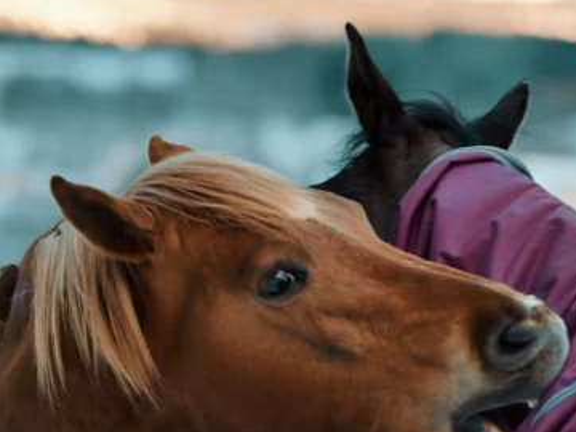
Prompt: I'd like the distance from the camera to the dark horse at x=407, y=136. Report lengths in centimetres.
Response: approx. 278.7 cm

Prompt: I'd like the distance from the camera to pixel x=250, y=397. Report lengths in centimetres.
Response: approx. 198.3 cm

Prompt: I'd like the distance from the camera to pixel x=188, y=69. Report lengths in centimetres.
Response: approx. 303.5 cm

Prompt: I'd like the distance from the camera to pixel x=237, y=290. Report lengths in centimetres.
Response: approx. 199.3 cm

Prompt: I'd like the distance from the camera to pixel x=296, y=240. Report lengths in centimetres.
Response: approx. 199.1 cm

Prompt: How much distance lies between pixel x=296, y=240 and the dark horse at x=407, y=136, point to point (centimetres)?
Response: approx. 82.2 cm

